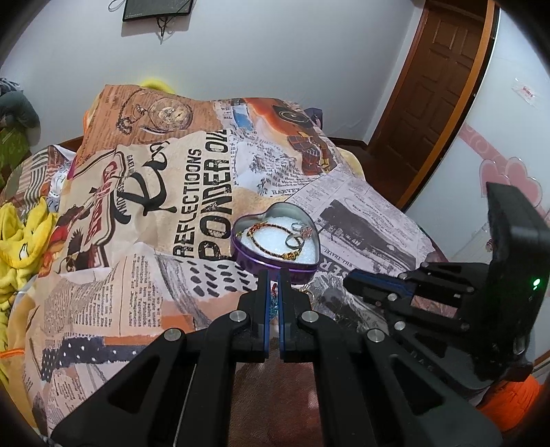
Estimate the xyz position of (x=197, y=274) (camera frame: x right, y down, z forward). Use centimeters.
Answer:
(-7.3, 4.9, 18.1)

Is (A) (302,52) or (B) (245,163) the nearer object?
(B) (245,163)

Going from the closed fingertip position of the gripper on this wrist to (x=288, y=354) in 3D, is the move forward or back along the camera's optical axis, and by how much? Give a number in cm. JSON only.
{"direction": "back", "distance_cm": 6.3}

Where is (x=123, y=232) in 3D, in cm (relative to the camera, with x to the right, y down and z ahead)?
(-16.9, 1.2, 19.0)

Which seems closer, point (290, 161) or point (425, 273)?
point (425, 273)

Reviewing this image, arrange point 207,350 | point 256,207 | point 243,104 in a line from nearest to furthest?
point 207,350
point 256,207
point 243,104

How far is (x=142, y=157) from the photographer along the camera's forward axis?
1.162 feet

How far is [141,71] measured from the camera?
0.811 meters

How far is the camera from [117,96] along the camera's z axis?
0.383 m

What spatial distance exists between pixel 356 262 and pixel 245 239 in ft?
0.463

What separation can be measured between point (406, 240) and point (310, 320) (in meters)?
0.321

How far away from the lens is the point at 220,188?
0.928 ft

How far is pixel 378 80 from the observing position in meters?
1.521

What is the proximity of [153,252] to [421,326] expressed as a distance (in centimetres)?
22.3

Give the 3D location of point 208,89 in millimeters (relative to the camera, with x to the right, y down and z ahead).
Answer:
(-436, -843, 1118)

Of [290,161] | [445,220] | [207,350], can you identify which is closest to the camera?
[207,350]

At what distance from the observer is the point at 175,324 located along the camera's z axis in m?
0.131

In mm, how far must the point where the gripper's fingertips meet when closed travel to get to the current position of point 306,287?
103

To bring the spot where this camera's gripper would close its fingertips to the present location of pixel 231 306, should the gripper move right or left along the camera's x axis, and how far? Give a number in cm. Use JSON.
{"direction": "left", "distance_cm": 3.8}

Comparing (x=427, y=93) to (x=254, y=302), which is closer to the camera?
(x=254, y=302)

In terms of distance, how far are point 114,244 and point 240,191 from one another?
17.5 centimetres

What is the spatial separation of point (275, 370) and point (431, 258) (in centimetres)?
32.2

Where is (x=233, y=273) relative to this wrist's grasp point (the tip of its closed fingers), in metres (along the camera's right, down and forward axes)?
(-0.043, 0.018, 0.076)

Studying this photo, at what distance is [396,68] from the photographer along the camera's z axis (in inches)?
55.42

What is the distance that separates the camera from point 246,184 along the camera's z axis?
0.294 m

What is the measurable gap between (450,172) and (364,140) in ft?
4.512

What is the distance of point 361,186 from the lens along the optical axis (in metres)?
0.404
